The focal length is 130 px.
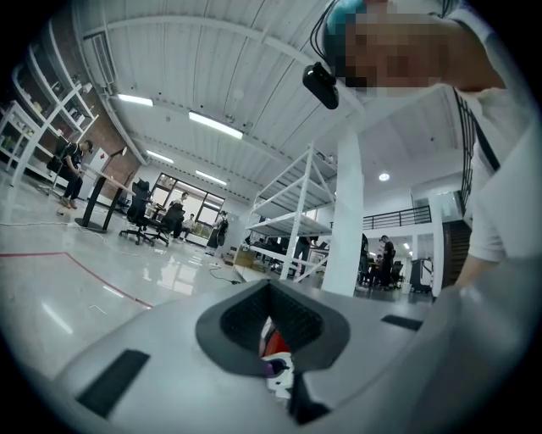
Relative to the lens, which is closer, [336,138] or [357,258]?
[357,258]

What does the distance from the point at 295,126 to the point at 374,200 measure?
703.6cm

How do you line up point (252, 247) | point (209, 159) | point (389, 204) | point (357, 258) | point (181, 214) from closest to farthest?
point (357, 258)
point (252, 247)
point (181, 214)
point (209, 159)
point (389, 204)

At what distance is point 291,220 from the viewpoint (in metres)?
1.421

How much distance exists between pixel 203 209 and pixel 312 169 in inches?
179.49

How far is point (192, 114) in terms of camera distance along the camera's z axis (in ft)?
5.824

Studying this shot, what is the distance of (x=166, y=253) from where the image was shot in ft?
6.081

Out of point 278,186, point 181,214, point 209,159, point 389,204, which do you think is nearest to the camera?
point 278,186

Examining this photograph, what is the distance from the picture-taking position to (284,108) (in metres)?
1.807

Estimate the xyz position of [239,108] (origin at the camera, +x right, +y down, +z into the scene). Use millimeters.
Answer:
(-591, -2032, 1952)

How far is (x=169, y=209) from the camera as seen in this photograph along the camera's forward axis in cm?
277.6

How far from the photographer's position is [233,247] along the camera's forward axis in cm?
526.8

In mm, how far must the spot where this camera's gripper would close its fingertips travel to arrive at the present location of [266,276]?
2313

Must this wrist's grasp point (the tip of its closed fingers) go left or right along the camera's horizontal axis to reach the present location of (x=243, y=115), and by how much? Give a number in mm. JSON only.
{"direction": "left", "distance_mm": 537}

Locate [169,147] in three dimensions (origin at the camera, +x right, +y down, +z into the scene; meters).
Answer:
(-3.430, -2.365, 3.354)

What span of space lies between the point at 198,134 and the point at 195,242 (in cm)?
386.4

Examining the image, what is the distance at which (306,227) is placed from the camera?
1.507 meters

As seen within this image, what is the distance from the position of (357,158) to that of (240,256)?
2.605m

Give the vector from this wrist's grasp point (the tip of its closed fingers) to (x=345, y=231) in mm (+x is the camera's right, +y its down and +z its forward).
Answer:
(689, 91, 981)

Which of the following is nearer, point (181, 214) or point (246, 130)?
point (246, 130)

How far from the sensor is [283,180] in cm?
218.1

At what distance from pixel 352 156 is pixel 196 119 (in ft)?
8.987

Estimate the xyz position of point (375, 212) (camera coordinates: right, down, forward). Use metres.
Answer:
(5.940, -0.231, 6.029)

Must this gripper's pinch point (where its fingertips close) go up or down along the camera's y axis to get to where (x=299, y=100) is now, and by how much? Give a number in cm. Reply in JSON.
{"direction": "up", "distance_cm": 190.6}

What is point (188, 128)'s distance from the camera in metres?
2.558

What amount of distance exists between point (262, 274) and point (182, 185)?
4.808 meters

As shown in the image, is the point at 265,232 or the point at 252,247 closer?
the point at 252,247
